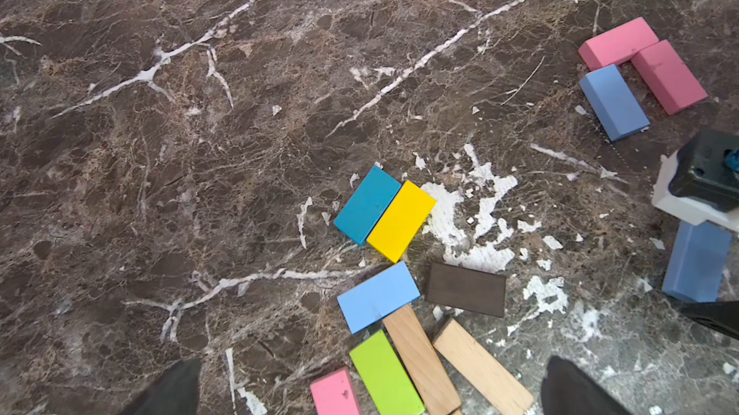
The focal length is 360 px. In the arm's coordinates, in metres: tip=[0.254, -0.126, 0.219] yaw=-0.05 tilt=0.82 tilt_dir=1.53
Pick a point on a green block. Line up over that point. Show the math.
Green block: at (380, 368)
Where the gripper would land: (375, 335)
Offset right in the picture ≈ 0.003 m
Offset up in the picture ≈ -0.022 m
Picture right, in the arm's axes = (cos(yaw), sin(yaw)) = (cos(-0.05), sin(-0.05)) = (0.999, -0.050)
Picture up, in the arm's axes = (-sin(yaw), cos(yaw)) = (0.050, 0.999)
Move = offset right × picture right + offset up × picture up = 0.003 × (0.999, -0.050) + (-0.022) × (0.050, 0.999) = (0.002, -0.022) m
New position = tip + move = (0.254, -0.126) + (0.002, -0.022) = (0.256, -0.148) m
Length of the move = √(0.002² + (-0.022)²) = 0.022 m
Lined up before the move (within 0.02 m)? 0.022 ≥ 0.02, so no
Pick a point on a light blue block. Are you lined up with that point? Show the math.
Light blue block: at (387, 290)
Where the gripper would land: (375, 335)
Offset right in the picture ≈ 0.009 m
Offset up in the picture ≈ 0.031 m
Picture right, in the arm's axes = (cos(yaw), sin(yaw)) = (cos(-0.05), sin(-0.05)) = (0.999, -0.050)
Picture up, in the arm's axes = (-sin(yaw), cos(yaw)) = (0.050, 0.999)
Move = offset right × picture right + offset up × picture up = 0.009 × (0.999, -0.050) + 0.031 × (0.050, 0.999) = (0.011, 0.031) m
New position = tip + move = (0.254, -0.126) + (0.011, 0.031) = (0.265, -0.095) m
Length of the move = √(0.011² + 0.031²) = 0.033 m
Lined up (within 0.02 m)? 0.033 ≥ 0.02, so no
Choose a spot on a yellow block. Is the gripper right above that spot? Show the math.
Yellow block: at (412, 204)
Where the gripper would land: (375, 335)
Offset right in the picture ≈ 0.031 m
Offset up in the picture ≈ 0.095 m
Picture right, in the arm's axes = (cos(yaw), sin(yaw)) = (cos(-0.05), sin(-0.05)) = (0.999, -0.050)
Picture up, in the arm's axes = (-sin(yaw), cos(yaw)) = (0.050, 0.999)
Move = offset right × picture right + offset up × picture up = 0.031 × (0.999, -0.050) + 0.095 × (0.050, 0.999) = (0.036, 0.093) m
New position = tip + move = (0.254, -0.126) + (0.036, 0.093) = (0.290, -0.033) m
Length of the move = √(0.036² + 0.093²) = 0.100 m
Lined up (within 0.02 m)? 0.100 ≥ 0.02, so no
